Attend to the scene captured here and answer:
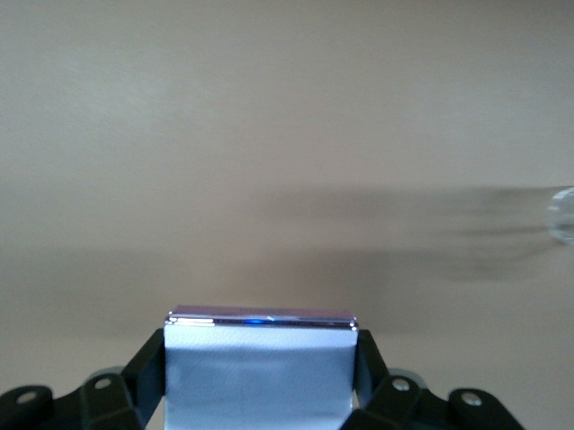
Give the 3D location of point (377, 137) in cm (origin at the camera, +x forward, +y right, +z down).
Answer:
(33.9, 8.6, -7.7)

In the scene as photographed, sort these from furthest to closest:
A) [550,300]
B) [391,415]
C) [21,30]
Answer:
[550,300] > [21,30] > [391,415]

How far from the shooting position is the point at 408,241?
36.2cm

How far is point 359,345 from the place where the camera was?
0.135 metres

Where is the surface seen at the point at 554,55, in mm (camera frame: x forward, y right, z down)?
(335, 258, -156)

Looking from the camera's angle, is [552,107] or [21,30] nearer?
[21,30]

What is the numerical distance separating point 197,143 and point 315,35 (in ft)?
0.485

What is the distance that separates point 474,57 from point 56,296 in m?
0.473

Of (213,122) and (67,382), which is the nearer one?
(213,122)

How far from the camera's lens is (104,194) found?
331mm

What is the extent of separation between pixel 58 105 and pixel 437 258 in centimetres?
39.9

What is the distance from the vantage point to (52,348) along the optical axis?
356mm

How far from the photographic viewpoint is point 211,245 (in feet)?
1.140

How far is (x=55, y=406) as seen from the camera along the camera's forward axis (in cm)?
10.6

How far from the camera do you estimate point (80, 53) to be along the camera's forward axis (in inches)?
12.07

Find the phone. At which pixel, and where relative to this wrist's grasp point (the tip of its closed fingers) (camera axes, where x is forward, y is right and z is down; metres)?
(261, 367), offset (-0.032, 0.000, -0.002)

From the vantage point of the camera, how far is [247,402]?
0.134 m

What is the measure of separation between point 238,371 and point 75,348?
0.313 m
